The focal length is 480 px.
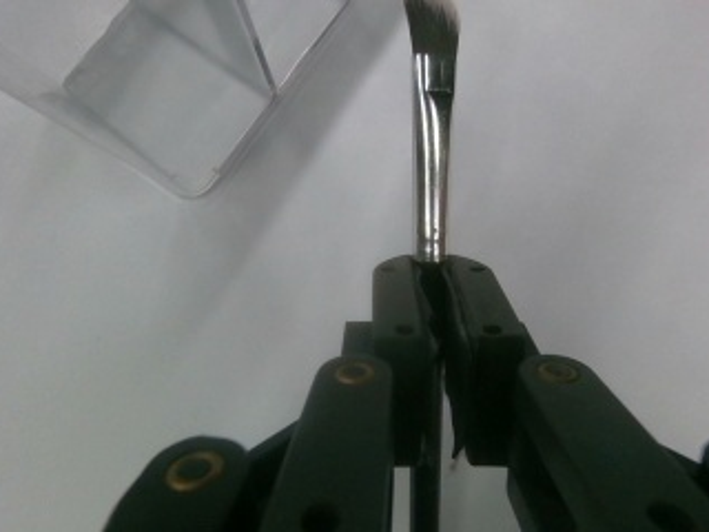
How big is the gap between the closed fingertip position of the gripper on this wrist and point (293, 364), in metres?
0.059

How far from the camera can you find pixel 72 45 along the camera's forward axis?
157 millimetres

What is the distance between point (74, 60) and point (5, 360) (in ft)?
0.312

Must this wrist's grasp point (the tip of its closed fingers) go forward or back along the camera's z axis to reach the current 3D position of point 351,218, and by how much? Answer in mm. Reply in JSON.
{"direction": "forward", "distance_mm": 43}

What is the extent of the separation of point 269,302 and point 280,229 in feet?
0.077

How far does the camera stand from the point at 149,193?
154 millimetres

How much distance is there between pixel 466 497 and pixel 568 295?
0.072 metres

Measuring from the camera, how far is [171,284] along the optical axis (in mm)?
152

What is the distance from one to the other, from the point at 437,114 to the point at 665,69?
0.125 m

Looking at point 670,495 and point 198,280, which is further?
point 198,280

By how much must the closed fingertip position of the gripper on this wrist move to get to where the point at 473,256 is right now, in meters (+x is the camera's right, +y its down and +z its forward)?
(0.021, -0.010, 0.042)

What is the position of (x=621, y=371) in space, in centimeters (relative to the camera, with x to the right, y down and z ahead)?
(8.8, 3.5, 15.2)

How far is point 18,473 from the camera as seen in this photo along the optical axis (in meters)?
0.147

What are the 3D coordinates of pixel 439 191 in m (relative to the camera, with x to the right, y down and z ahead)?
(0.016, -0.014, 0.089)

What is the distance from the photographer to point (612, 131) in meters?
0.158

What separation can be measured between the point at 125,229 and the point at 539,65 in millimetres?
146

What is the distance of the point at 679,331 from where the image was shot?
154 millimetres

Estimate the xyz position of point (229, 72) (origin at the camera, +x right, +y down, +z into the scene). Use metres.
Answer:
(-0.040, -0.063, 0.157)

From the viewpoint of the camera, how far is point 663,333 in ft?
0.504

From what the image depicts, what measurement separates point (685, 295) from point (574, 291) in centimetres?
3.9

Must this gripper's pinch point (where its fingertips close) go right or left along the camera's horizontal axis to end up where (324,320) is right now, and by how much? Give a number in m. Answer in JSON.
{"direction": "left", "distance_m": 0.026}

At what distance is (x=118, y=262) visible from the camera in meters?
0.152

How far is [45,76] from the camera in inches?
6.15

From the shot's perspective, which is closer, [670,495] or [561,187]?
[670,495]
